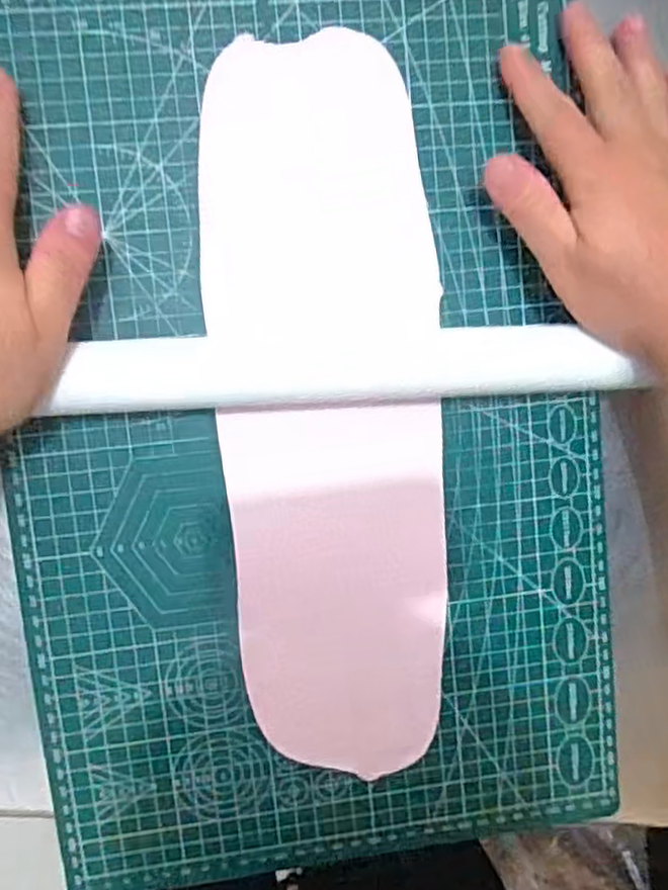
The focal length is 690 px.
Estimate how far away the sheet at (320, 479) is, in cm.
34.7
